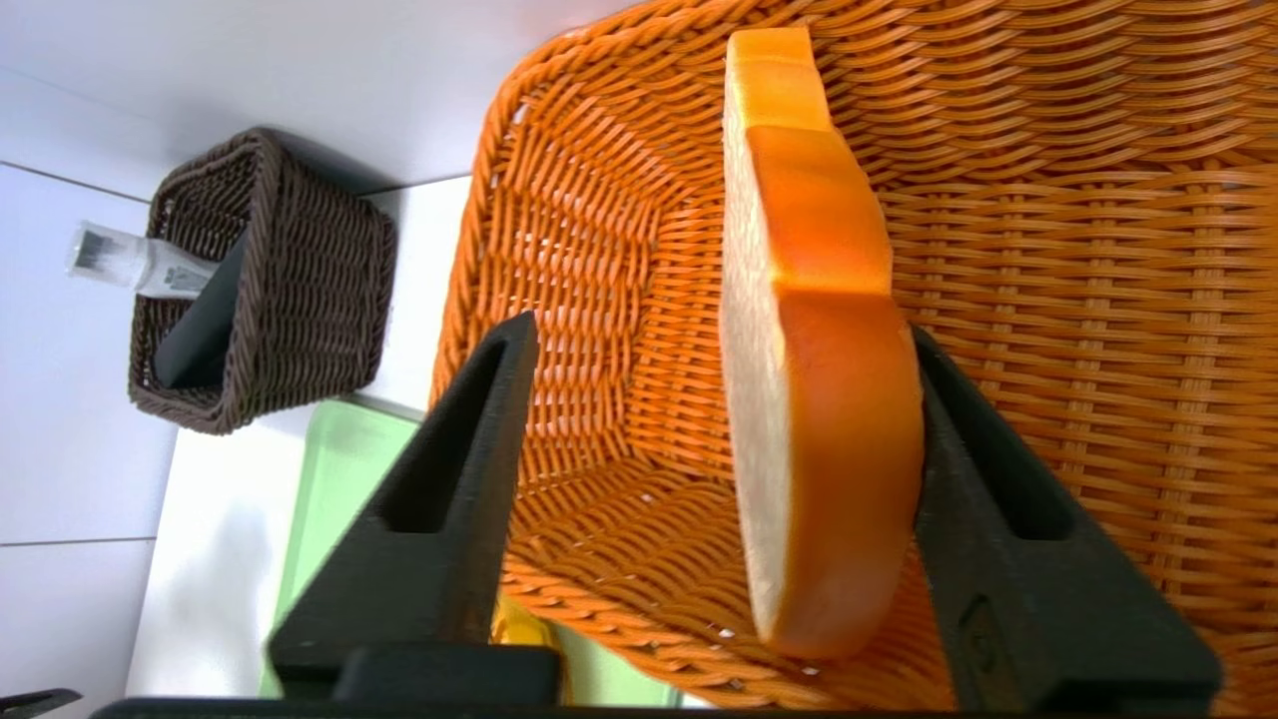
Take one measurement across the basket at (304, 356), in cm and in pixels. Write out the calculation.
Actual size ≈ 17.2 cm
Opposite edges: (242, 425), (286, 153)
Apparent size = √((286 − 242)² + (425 − 153)²) = 276 px
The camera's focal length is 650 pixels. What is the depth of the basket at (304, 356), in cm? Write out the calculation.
Depth = focal length × actual size / apparent size = 650 × 17.2 / 276 = 40.5 cm
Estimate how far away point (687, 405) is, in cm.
27.5
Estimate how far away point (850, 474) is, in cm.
10.2
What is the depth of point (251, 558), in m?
0.581
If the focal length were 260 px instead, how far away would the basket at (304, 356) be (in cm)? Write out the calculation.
Depth = focal length × actual size / apparent size = 260 × 17.2 / 276 = 16.2 cm
